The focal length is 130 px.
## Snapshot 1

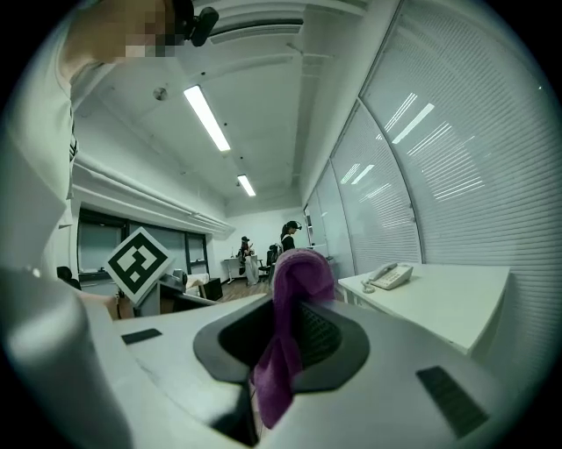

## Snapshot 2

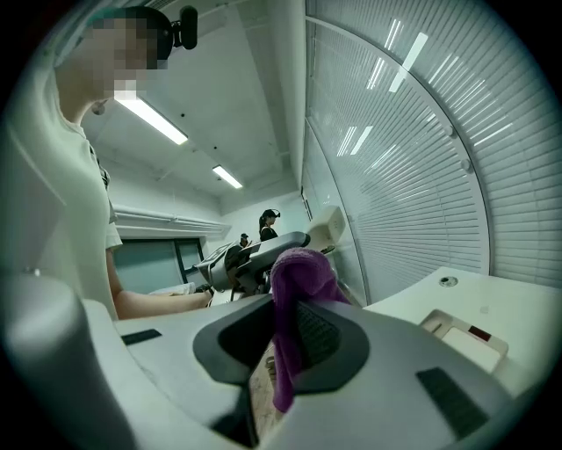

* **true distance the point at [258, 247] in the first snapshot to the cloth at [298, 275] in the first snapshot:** 16.3 ft
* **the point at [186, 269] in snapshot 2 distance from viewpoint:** 10.1 ft
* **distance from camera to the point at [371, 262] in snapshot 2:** 3.3 ft
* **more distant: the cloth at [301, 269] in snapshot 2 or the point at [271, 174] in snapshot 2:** The point at [271, 174] in snapshot 2
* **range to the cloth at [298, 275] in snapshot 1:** 0.3 ft
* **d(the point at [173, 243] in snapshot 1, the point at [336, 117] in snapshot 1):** 13.6 ft
